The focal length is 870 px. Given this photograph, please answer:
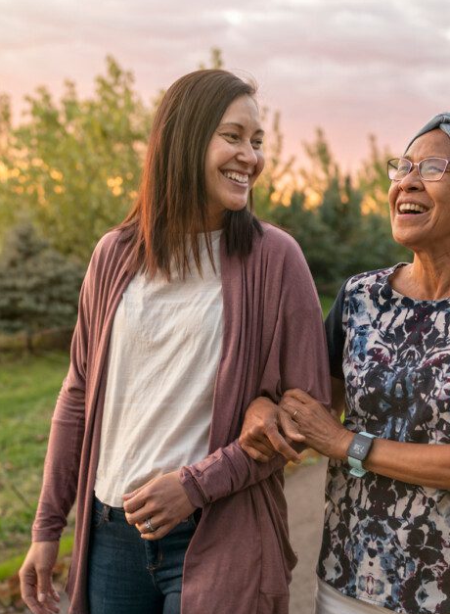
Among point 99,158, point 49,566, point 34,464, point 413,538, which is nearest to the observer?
point 413,538

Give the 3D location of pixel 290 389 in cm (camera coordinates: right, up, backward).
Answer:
(18, -22, -235)

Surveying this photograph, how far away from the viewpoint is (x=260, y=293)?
7.76 ft

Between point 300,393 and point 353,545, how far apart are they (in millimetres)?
453

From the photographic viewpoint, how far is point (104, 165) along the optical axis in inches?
695

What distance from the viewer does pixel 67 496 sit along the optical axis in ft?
8.87

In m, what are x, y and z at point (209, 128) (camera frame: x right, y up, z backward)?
(-0.04, 0.49, -2.38)

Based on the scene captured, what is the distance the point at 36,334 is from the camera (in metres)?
15.3

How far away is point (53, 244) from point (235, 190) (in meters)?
15.2

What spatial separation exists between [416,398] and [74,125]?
17.6 metres

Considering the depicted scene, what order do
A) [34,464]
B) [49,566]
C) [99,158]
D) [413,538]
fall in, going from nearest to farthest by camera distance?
[413,538] → [49,566] → [34,464] → [99,158]

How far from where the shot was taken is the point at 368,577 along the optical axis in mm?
2347

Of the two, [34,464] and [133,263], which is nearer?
[133,263]

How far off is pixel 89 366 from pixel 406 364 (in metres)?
0.93

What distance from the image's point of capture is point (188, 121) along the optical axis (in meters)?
2.39

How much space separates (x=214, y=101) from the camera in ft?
7.77

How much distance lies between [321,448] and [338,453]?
0.16 ft

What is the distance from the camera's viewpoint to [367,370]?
2.37 metres

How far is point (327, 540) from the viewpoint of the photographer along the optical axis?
2.50 meters

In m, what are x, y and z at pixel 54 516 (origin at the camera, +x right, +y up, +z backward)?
(-0.52, -0.64, -2.70)

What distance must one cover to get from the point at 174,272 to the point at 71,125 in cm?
1779

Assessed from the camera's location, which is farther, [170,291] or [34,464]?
[34,464]

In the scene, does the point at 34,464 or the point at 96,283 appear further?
the point at 34,464
